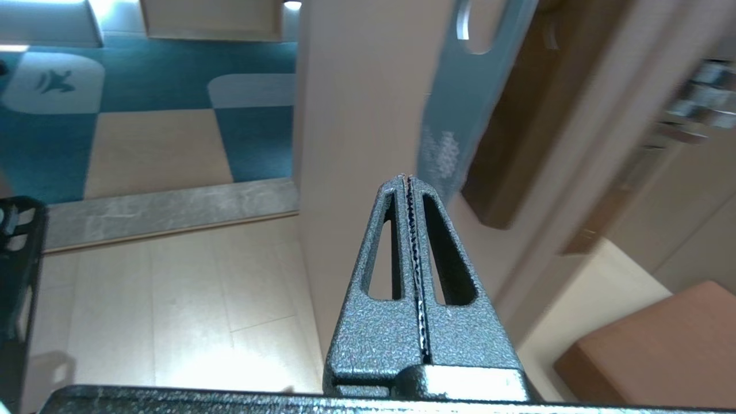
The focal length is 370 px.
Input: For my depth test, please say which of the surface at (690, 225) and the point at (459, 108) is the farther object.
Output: The surface at (690, 225) is more distant.
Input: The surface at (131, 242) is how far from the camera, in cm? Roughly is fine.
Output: Its depth is about 128 centimetres.
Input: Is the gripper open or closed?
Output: It appears closed.
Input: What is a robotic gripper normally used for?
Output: It is normally used for grasping and holding objects.
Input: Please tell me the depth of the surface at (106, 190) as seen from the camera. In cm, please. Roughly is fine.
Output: Estimated at 145 centimetres.
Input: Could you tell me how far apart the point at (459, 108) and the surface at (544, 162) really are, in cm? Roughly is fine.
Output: It's about 6 centimetres.
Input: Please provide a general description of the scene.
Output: The photo shows an indoor space with a pale wood-look floor and a teal and beige patterned surface at the upper left. A dark, speckled gripper is in the foreground, in front of a pale vertical panel. A blue item with an oval opening is near the top, and a brown padded-looking object is at the lower right.
